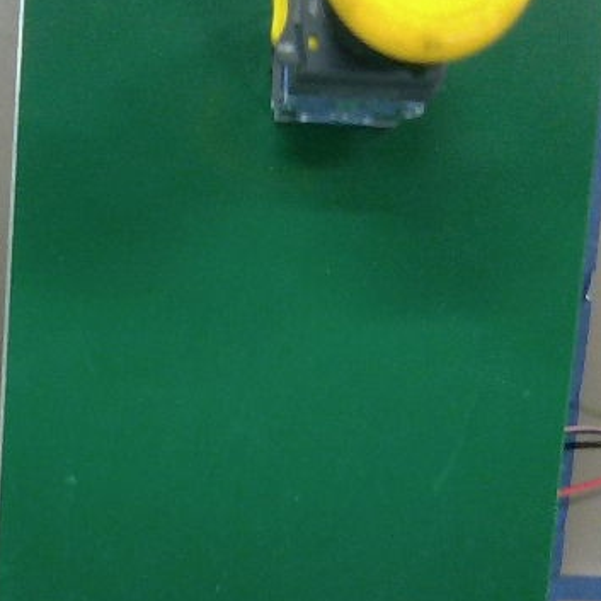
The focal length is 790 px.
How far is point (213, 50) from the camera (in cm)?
19.6
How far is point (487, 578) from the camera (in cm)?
21.4
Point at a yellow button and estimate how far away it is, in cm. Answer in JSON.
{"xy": [416, 12], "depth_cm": 14.3}
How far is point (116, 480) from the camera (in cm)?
20.5
